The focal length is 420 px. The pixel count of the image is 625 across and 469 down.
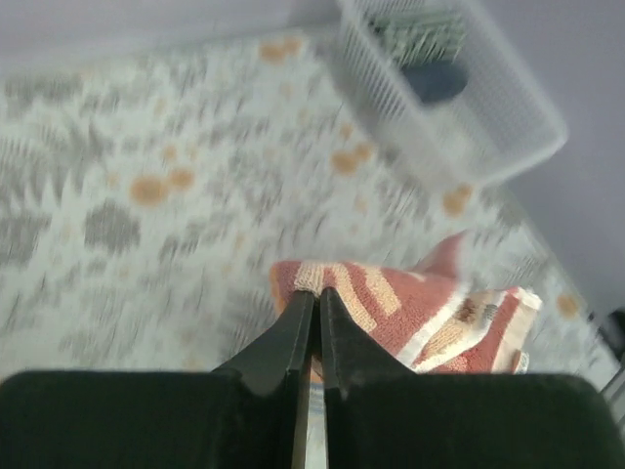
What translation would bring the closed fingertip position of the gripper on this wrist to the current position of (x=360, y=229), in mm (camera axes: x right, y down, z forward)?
(65, -28, 426)

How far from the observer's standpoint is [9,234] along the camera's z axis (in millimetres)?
425

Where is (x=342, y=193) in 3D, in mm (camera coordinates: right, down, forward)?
(42, -56, 586)

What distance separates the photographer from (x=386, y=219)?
1.956ft

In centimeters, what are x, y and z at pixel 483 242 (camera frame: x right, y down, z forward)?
(26.7, 1.3, 64.5)

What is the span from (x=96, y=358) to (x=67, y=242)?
0.123 meters

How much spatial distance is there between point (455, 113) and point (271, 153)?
1.182 feet

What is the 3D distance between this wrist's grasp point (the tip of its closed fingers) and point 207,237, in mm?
368

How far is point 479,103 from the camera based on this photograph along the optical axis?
71.9 cm

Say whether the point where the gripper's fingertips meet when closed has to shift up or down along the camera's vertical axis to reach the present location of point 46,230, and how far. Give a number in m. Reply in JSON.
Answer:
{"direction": "up", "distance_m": 0.025}

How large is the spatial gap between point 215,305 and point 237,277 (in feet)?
0.137

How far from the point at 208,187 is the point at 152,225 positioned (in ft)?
0.269

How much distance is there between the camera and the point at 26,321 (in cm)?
40.2

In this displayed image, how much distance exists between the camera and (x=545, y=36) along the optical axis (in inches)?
24.60

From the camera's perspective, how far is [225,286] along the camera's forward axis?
1.575ft

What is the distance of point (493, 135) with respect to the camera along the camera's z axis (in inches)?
28.11

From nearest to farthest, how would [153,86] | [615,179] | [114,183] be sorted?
[114,183]
[153,86]
[615,179]

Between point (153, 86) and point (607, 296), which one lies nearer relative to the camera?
point (153, 86)

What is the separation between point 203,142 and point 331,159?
177mm

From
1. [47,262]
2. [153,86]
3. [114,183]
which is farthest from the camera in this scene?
[153,86]

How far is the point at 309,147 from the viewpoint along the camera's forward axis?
595mm

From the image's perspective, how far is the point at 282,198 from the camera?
1.804 ft

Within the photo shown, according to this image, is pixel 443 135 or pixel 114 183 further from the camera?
pixel 443 135

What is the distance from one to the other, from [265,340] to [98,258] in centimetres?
41.2

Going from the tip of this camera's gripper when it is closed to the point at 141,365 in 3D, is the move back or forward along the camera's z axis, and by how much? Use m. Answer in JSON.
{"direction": "forward", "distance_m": 0.272}

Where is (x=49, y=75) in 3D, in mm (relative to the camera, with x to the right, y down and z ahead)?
(-310, -187, 501)
